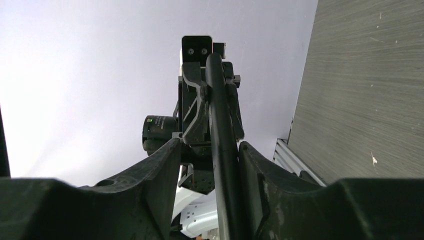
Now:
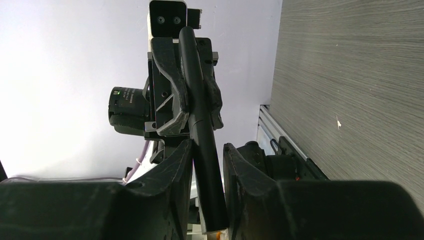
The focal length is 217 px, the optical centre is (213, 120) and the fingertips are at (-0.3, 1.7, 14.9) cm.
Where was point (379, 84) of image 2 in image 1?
[422, 124]
